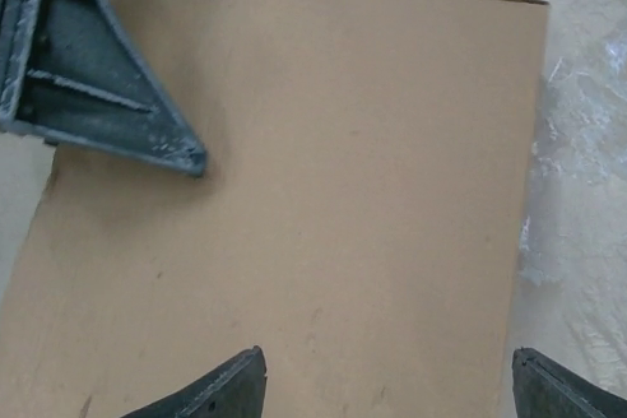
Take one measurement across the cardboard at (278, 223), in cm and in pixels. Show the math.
Real size ≈ 23.9 cm
Opposite edges: (45, 193), (515, 254)
Size in the image = √((515 - 45)² + (254 - 193)²) = 474 px
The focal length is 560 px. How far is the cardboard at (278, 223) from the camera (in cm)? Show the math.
Distance from the camera = focal length · real size / size in the image = 560 · 23.9 / 474 = 28.2 cm
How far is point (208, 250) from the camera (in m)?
0.268
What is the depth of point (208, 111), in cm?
28.8
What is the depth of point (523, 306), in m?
0.308
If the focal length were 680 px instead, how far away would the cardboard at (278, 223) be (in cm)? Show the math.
Distance from the camera = focal length · real size / size in the image = 680 · 23.9 / 474 = 34.3 cm
